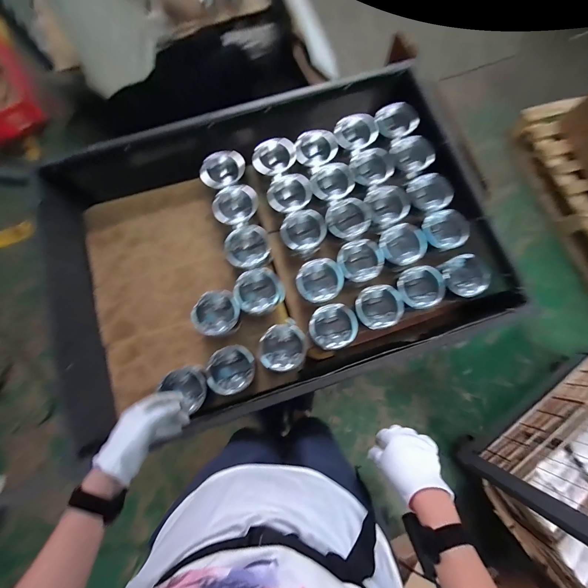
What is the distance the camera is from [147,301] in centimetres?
78.8

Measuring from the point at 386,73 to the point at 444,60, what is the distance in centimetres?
168.9

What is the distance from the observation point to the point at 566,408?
93.0 cm

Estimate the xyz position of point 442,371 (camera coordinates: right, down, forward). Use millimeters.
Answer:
(658, 346, 1229)

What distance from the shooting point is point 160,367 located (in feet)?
2.421

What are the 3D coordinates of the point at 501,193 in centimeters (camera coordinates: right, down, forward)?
(106.8, -51.6, 142.7)

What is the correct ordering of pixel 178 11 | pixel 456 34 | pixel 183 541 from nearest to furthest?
1. pixel 183 541
2. pixel 178 11
3. pixel 456 34

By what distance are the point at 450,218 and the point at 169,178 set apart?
107.8cm

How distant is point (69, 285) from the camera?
52.12 inches

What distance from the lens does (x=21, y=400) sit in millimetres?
1136

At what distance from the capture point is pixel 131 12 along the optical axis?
0.909m

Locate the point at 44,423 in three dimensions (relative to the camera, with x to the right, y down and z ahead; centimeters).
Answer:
(-103.0, 53.4, 114.6)

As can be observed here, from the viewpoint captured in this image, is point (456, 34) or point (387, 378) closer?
point (387, 378)

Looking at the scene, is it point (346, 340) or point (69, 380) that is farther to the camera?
point (69, 380)

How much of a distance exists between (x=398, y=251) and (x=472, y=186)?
0.249 metres

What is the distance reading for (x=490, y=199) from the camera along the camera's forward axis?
144.0cm

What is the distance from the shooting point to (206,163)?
781 millimetres

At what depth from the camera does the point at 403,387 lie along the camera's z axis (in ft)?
4.065

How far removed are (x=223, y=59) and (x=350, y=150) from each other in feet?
2.740

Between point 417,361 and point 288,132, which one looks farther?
point 288,132

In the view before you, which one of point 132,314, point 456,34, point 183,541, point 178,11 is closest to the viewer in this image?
point 183,541

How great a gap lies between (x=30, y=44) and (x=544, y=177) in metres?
2.445

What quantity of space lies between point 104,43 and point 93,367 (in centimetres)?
122.5
